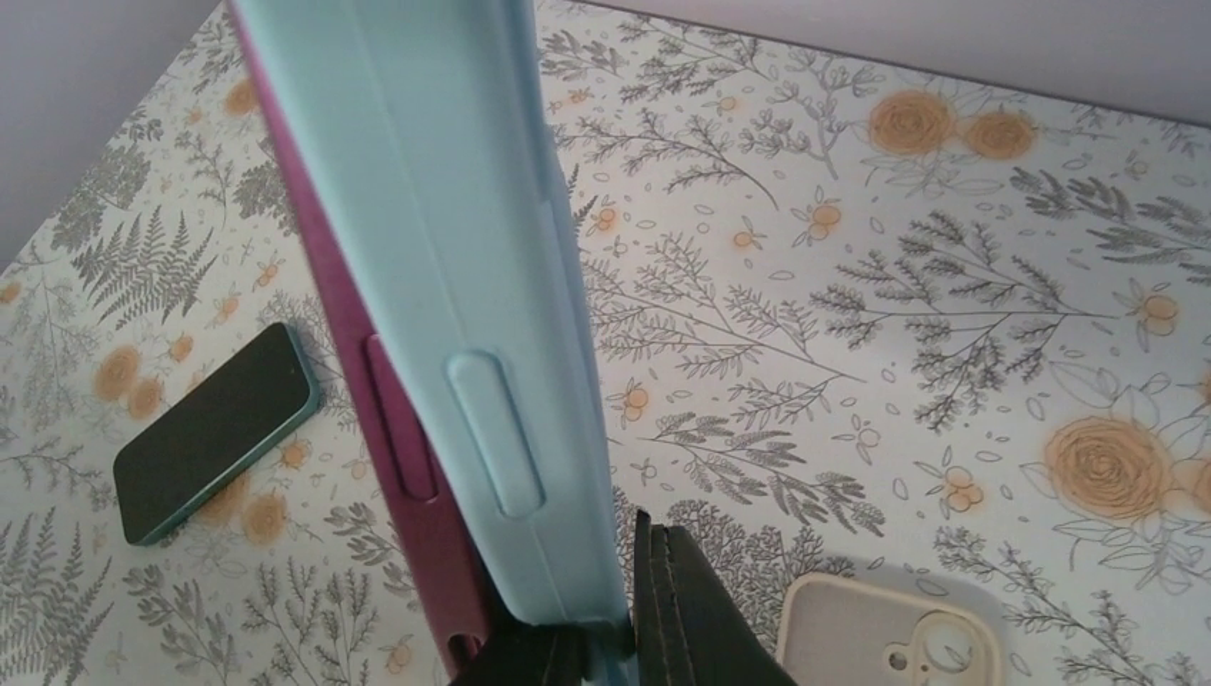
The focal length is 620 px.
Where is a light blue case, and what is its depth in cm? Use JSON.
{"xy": [402, 77], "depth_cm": 3.1}
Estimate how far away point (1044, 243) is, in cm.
26.9
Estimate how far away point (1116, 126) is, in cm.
27.7
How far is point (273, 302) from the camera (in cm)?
40.2
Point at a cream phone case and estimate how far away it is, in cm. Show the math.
Location: (868, 635)
Opposite edges: (780, 629), (988, 629)
Apparent size = 988 - 780 = 208 px
Real size ≈ 7.5 cm
Depth = focal length × real size / apparent size = 620 × 7.5 / 208 = 22.4 cm
